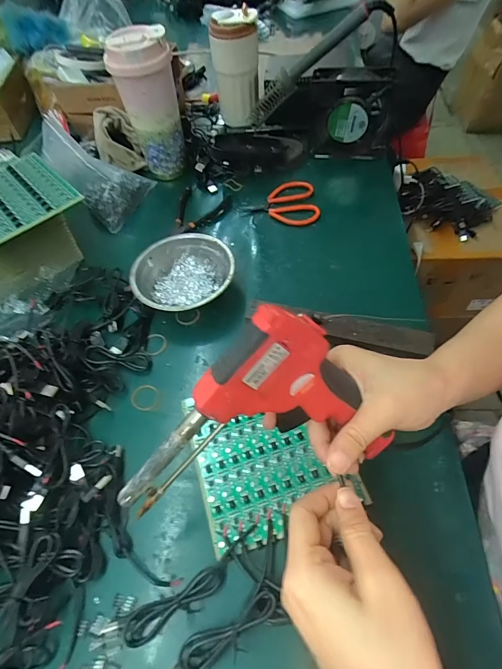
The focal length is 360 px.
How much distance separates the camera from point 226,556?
304 mm

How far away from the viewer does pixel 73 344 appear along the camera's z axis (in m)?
0.41

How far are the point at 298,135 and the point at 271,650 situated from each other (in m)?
0.69

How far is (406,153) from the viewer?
1.19 meters

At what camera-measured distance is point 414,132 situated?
3.720ft

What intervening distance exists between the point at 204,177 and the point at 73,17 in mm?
475

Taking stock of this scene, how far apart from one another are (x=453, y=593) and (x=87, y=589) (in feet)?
0.97

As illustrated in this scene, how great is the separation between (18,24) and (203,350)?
2.438ft

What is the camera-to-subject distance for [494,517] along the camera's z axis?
0.27 meters

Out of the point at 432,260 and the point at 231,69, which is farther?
the point at 432,260

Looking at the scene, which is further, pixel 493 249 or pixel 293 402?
pixel 493 249

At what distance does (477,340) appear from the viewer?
30.1cm

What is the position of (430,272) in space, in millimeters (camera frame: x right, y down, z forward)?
(445, -153, 895)

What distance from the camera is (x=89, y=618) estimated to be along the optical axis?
0.949 feet

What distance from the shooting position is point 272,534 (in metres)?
0.31

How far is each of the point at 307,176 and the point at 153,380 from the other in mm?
424

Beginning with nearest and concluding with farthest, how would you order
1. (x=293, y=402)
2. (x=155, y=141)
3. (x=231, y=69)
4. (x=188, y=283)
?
(x=293, y=402) < (x=188, y=283) < (x=155, y=141) < (x=231, y=69)

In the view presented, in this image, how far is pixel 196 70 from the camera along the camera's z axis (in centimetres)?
82.6

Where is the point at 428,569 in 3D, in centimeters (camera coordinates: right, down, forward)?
(14.2, 18.8, 28.8)

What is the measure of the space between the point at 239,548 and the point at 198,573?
0.04 meters

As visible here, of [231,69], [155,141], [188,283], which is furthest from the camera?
[231,69]

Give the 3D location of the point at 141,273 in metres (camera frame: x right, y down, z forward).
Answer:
(-0.138, -0.077, 0.456)

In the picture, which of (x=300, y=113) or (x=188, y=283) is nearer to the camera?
(x=188, y=283)
